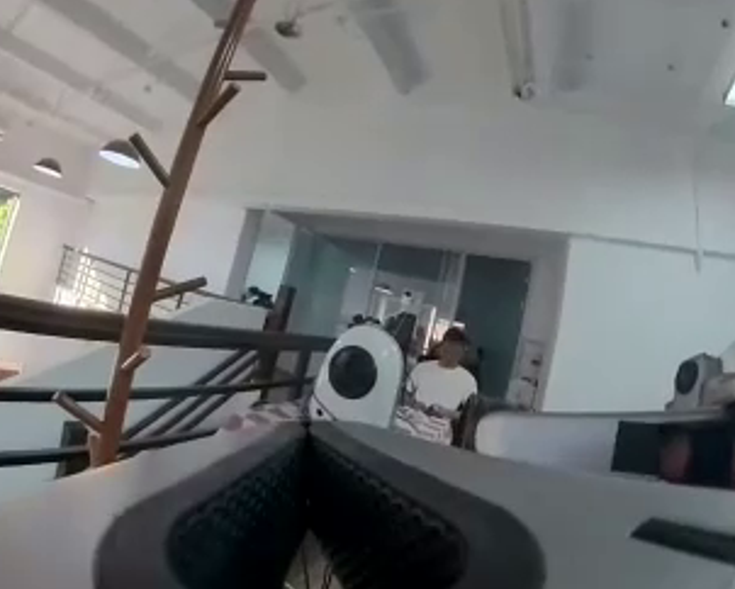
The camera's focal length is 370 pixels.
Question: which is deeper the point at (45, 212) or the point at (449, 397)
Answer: The point at (45, 212)

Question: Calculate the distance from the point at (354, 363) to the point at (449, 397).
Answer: 1.66 m

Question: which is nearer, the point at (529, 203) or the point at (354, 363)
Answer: The point at (354, 363)

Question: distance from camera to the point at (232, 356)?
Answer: 3.40 m

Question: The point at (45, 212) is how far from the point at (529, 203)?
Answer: 7.00 m

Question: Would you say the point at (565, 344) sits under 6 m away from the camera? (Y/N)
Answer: Y

